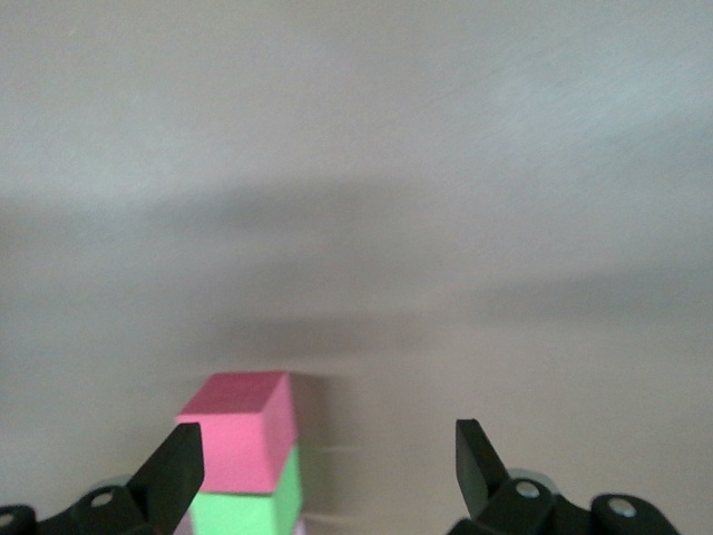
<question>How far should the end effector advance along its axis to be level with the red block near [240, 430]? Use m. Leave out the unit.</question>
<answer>0.105</answer>
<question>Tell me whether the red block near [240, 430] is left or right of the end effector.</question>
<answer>left</answer>
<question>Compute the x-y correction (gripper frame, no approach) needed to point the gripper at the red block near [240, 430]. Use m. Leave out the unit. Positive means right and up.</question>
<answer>[-0.064, -0.056]</answer>
